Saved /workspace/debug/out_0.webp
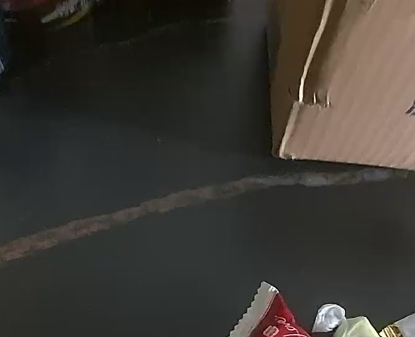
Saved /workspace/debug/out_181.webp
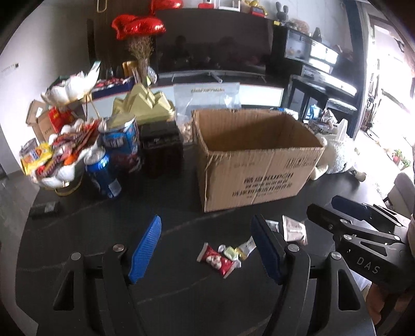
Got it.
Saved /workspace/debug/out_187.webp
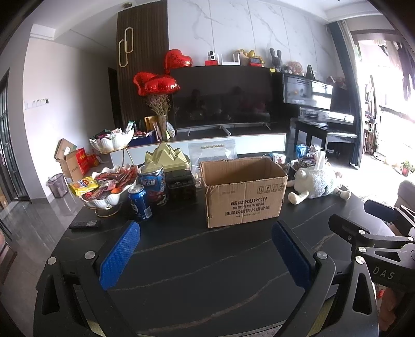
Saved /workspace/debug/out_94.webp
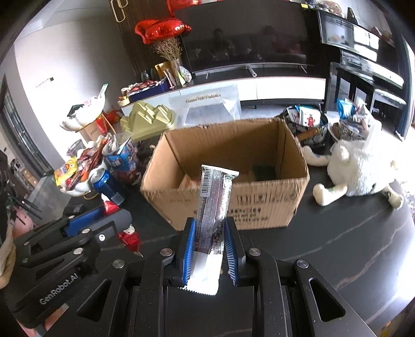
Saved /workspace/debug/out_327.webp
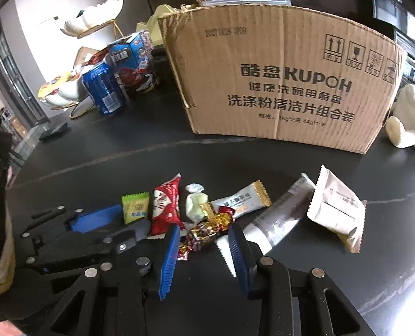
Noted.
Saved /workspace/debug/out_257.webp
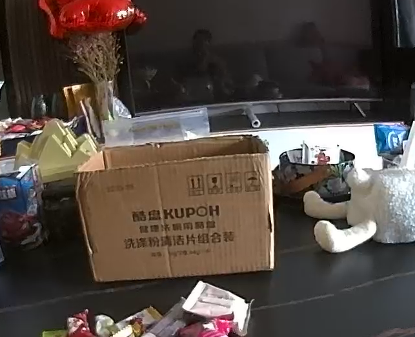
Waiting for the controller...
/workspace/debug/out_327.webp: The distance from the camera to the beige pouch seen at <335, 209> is 4.3 in.
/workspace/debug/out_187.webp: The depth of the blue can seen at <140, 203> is 18.3 in.
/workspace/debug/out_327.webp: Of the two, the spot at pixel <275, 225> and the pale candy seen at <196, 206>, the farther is the pale candy seen at <196, 206>.
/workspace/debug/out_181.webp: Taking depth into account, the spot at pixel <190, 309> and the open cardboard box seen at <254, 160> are 10.1 in apart.
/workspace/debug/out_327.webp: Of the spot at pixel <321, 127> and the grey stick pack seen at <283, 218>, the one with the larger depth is the spot at pixel <321, 127>.
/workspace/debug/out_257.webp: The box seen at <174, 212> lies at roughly 18.1 in from the camera.
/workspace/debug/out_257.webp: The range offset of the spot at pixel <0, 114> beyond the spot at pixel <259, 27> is 26.6 in.
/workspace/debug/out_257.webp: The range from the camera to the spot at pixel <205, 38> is 72.3 in.
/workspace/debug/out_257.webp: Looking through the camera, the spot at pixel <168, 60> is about 73.5 in away.
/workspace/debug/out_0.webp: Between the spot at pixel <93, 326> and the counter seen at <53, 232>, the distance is 2.0 in.
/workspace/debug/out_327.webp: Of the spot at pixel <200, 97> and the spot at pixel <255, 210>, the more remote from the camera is the spot at pixel <200, 97>.
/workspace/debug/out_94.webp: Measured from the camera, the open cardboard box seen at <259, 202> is 8.2 in away.
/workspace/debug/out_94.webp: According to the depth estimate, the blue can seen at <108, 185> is 14.0 in from the camera.
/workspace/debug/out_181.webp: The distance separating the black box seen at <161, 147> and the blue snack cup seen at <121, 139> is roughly 4.0 in.
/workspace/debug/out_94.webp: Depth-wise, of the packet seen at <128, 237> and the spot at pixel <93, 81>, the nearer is the packet seen at <128, 237>.
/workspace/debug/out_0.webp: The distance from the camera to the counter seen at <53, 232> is 6.7 in.
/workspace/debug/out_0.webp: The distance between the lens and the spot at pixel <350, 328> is 5.1 in.
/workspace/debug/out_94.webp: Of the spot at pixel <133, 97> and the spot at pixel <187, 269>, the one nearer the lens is the spot at pixel <187, 269>.
